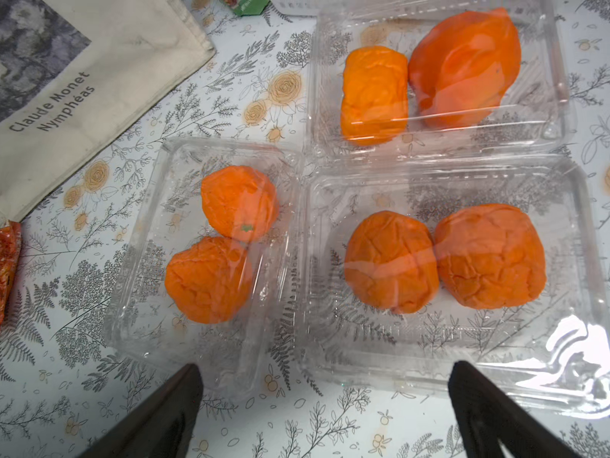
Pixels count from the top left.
Q: What's the range from the camera to pixel (x=176, y=210)? In cm, please.
A: 29.5 cm.
Q: how much farther is the beige tote bag at (x=131, y=60) compared to pixel (x=178, y=380)
In cm, please.
A: 20.6 cm.
Q: Estimate the distance between the camera and pixel (x=259, y=28). In cm, please.
A: 31.5 cm.
Q: Can you measure pixel (x=259, y=28) to the beige tote bag at (x=131, y=60)? In cm, please.
A: 14.7 cm.
Q: Estimate depth: pixel (x=450, y=206). In cm, please.
A: 21.0 cm.
Q: Work out how far pixel (x=532, y=328) is from the camera's viewpoint. In cm, please.
A: 17.6 cm.
Q: Camera-to-pixel (x=353, y=345) range? In cm, please.
A: 21.1 cm.
